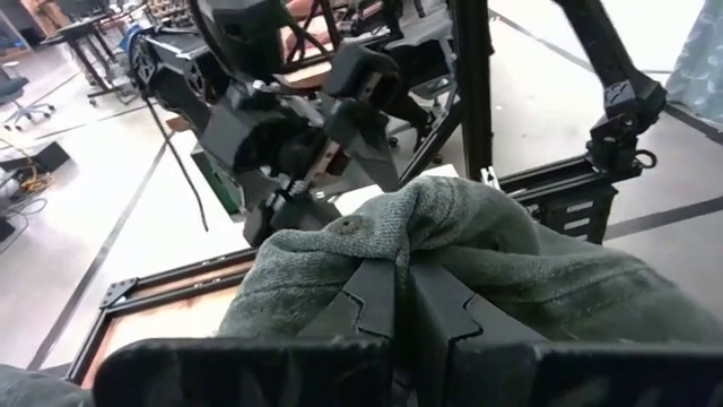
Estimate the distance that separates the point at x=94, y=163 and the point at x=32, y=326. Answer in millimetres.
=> 2021 mm
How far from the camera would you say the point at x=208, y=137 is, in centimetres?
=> 27.6 cm
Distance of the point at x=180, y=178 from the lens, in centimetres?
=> 286.9 cm
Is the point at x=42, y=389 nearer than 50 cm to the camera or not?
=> yes
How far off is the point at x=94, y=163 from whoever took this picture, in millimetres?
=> 3527 mm
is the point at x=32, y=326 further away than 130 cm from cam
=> yes
